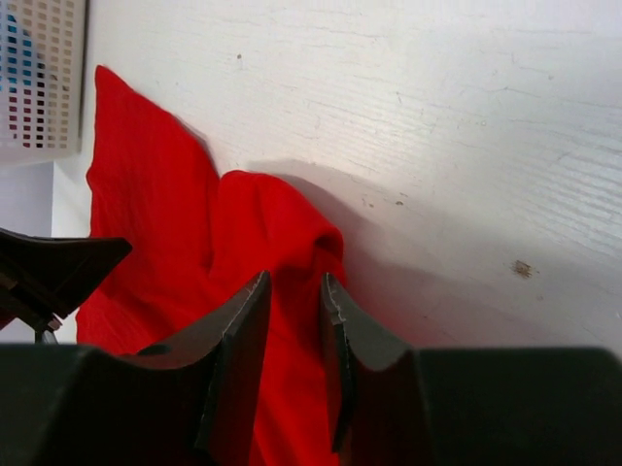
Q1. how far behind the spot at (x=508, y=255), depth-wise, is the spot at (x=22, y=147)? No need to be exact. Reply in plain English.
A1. I'd say 32 centimetres.

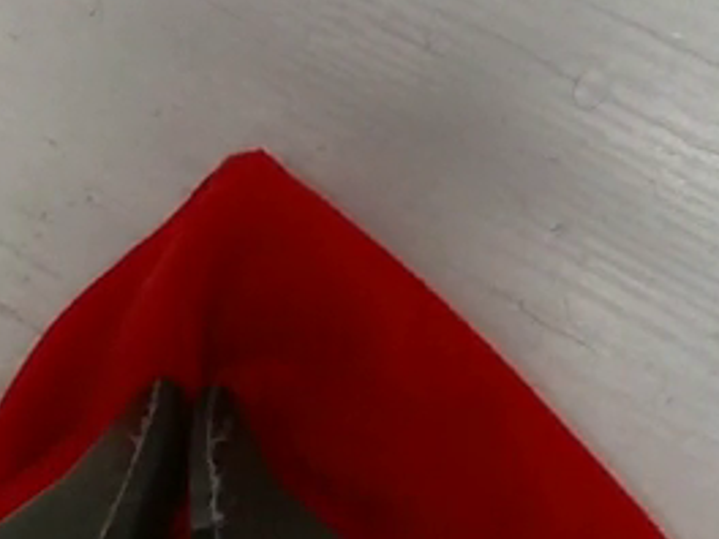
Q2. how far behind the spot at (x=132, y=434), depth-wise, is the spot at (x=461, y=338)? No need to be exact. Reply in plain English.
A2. I'd say 3 centimetres.

